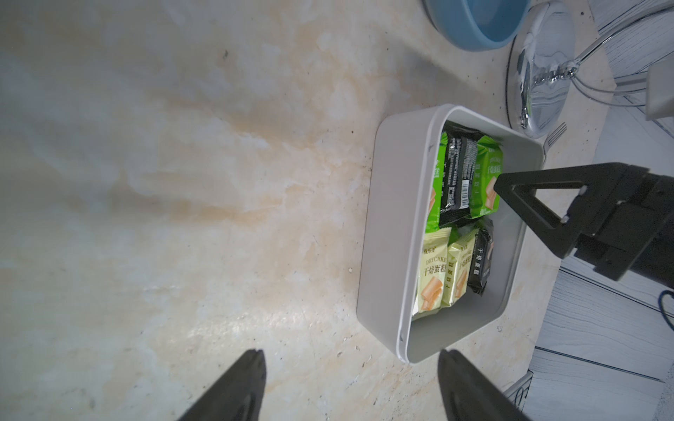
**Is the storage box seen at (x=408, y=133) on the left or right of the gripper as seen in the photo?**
Right

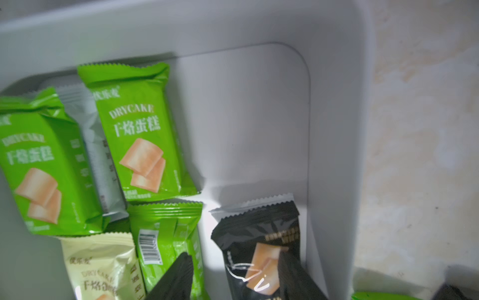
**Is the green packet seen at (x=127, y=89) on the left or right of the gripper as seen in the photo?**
Left

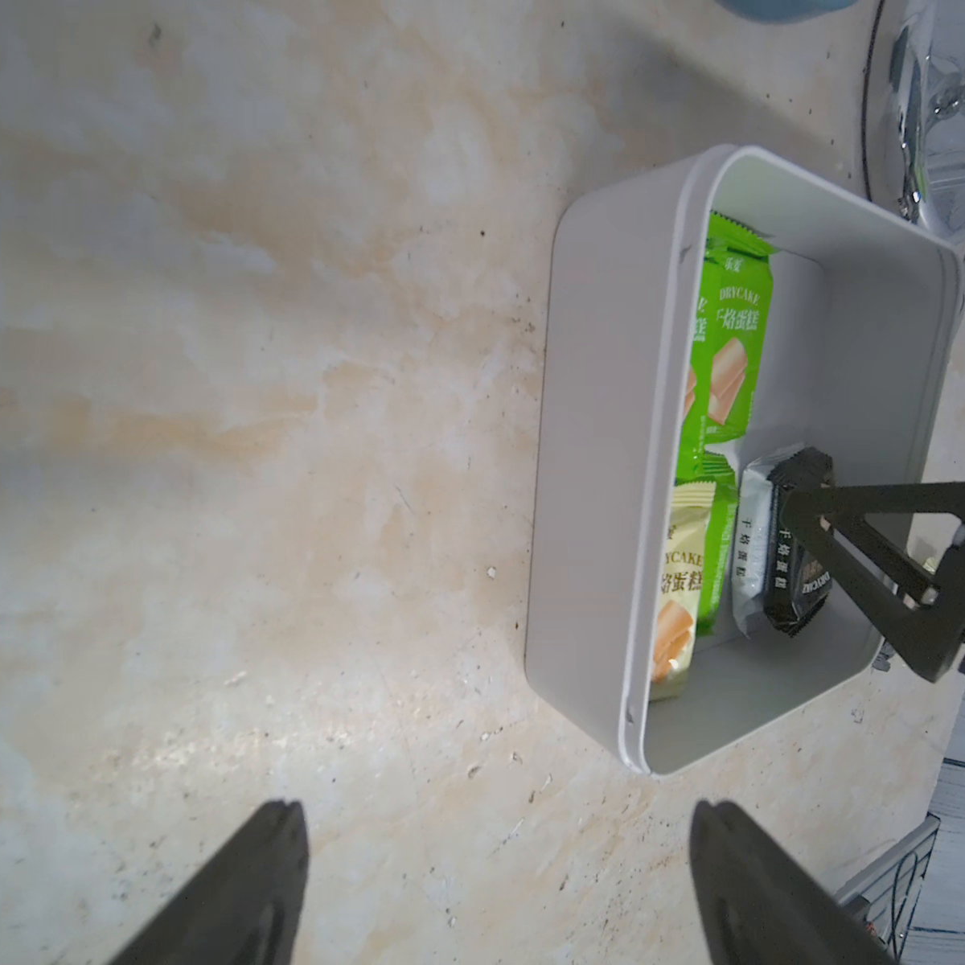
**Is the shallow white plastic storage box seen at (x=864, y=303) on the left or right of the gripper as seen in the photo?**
Right

